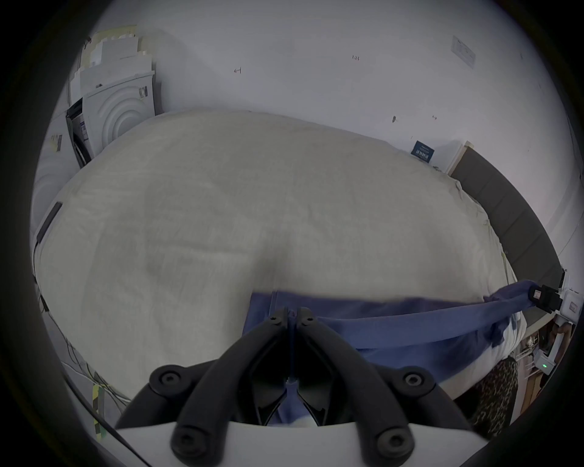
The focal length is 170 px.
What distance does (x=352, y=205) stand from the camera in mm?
355

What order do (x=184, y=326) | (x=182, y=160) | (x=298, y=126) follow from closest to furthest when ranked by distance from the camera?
(x=184, y=326) → (x=182, y=160) → (x=298, y=126)

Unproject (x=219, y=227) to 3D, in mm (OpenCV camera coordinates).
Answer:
(-117, -11, 262)

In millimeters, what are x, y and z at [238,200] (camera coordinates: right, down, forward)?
(-100, -63, 306)

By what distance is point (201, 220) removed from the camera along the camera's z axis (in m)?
0.263

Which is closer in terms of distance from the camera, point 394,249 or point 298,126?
point 394,249

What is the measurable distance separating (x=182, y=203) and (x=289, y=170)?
248 mm

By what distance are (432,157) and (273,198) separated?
1291 mm

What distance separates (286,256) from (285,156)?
31.1 cm

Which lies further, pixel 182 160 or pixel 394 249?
pixel 182 160

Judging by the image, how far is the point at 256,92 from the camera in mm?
787

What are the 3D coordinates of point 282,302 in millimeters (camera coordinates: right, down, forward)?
(-12, 84, 201)

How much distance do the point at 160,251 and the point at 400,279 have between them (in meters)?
0.397

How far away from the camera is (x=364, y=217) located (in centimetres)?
33.8

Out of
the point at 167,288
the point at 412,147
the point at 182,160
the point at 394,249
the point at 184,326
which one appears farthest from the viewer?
the point at 412,147

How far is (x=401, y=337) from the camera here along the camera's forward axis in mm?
139

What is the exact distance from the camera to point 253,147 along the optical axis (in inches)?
17.74

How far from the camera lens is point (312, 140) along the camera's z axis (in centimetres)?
56.8

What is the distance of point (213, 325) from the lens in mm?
172

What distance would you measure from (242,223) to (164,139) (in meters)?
0.531

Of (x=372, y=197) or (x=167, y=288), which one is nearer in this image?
(x=167, y=288)

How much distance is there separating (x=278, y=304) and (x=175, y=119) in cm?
97.7

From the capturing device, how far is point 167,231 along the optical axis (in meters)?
0.236
